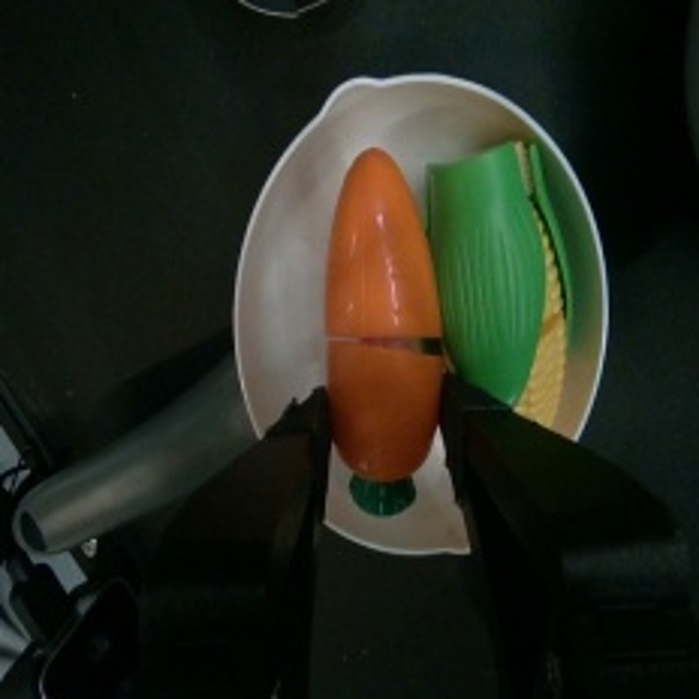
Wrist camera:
Numbering the items starting from the image's left edge, which gets number 1, the orange carrot or the green-husked corn cob?
the orange carrot

Suppose this photo were printed on window glass so it reads correctly from indoors. Seen from indoors, is the orange carrot to the right or left of the green-husked corn cob?
left

